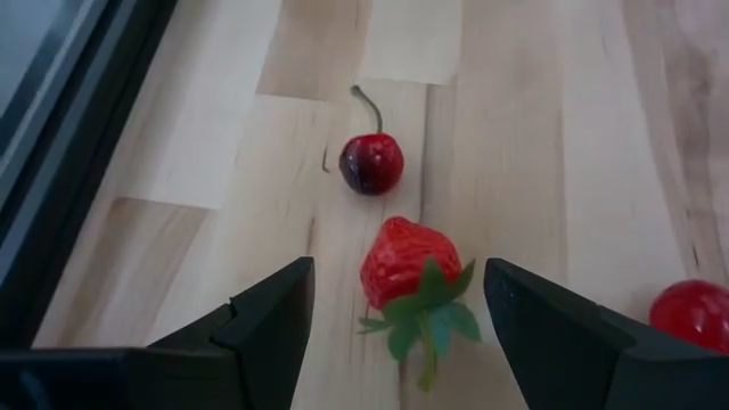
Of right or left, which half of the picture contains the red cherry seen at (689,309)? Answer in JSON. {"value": "right"}
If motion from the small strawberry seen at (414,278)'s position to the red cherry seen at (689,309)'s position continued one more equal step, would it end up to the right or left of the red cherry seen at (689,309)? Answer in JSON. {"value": "right"}
